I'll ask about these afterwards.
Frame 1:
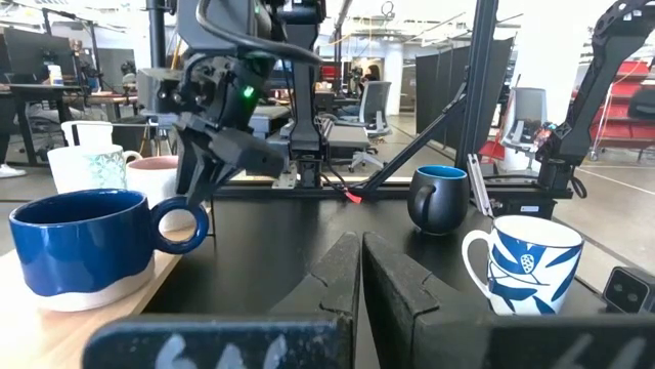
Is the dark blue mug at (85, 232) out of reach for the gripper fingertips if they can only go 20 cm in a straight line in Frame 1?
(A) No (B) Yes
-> B
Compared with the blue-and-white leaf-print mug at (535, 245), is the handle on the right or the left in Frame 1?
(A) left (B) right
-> A
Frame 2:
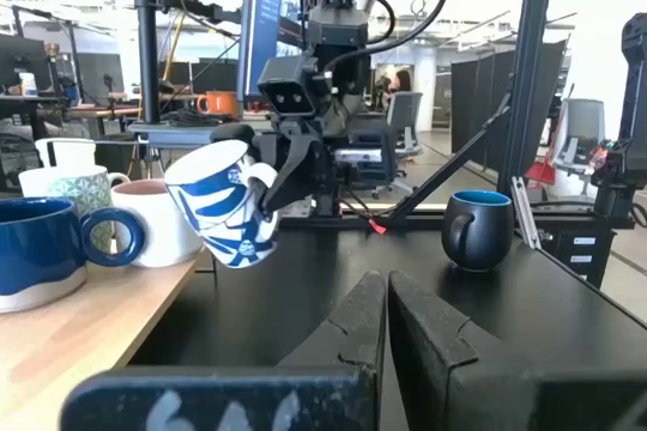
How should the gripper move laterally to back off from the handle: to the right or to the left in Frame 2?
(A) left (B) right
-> B
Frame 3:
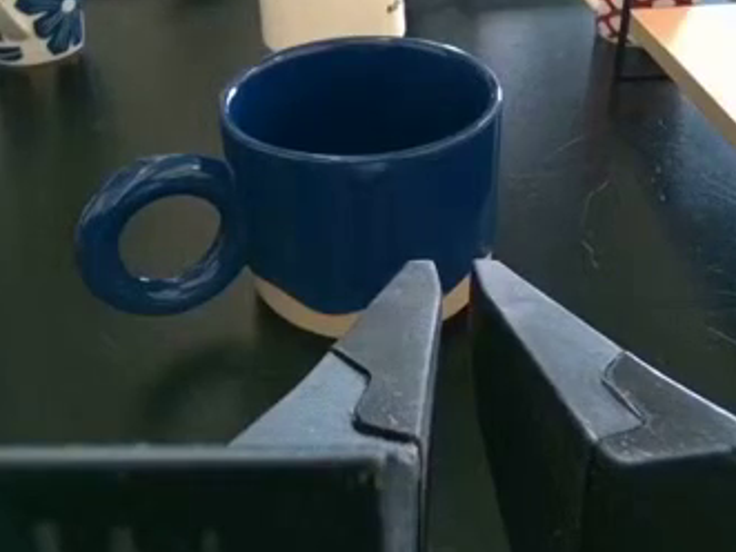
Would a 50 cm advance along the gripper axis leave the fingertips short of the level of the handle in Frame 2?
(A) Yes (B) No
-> B
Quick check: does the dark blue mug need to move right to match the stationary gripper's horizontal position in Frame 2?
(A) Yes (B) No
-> A
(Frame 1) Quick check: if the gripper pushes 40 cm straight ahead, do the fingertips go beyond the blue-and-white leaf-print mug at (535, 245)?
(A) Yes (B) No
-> A
